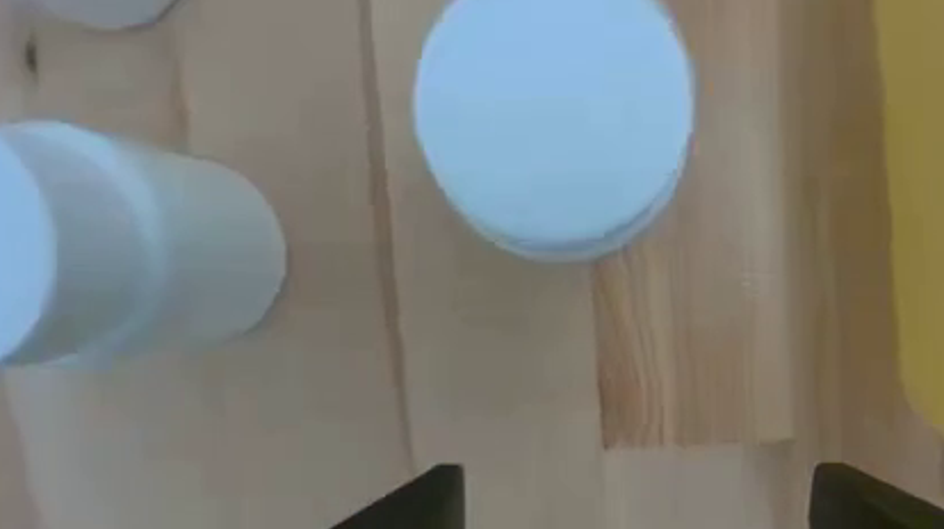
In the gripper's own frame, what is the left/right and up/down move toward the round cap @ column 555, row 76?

left: 12 mm; up: 57 mm

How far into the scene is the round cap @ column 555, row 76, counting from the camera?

92 mm

